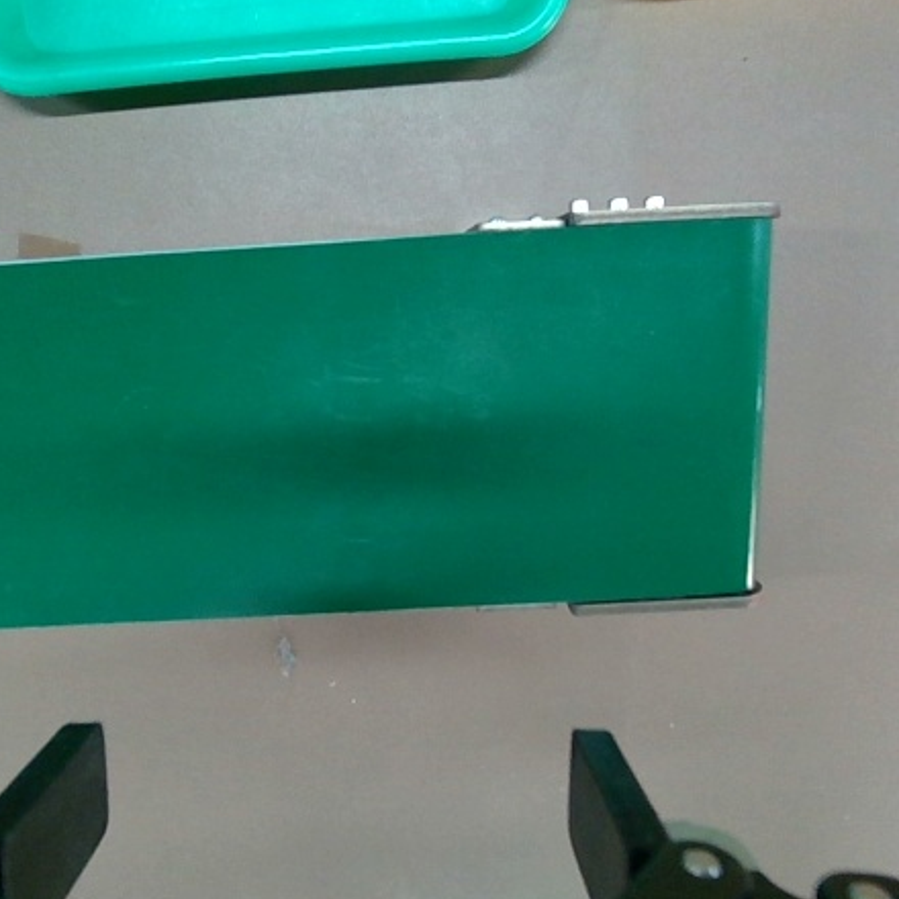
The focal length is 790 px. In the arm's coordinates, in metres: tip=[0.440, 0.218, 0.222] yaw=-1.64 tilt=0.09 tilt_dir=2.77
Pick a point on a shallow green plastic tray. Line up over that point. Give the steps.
Shallow green plastic tray: pixel (39, 29)
Spot straight below the gripper: (376, 531)
Error right in the picture ≈ -0.147 m
Error up in the picture ≈ 0.210 m
Picture right, in the arm's axes = (cos(yaw), sin(yaw)) = (cos(-1.64), sin(-1.64)) = (-0.069, -0.998)
Picture up, in the arm's axes = (-sin(yaw), cos(yaw)) = (0.998, -0.069)
Move = error right × picture right + error up × picture up = -0.147 × (-0.069, -0.998) + 0.210 × (0.998, -0.069) = (0.220, 0.132) m
Target = tip + move = (0.440, 0.218) + (0.220, 0.132) = (0.660, 0.350) m
Distance to move = √(0.220² + 0.132²) = 0.257 m
Lined up to begin with (within 0.02 m)? 0.257 ≥ 0.02, so no
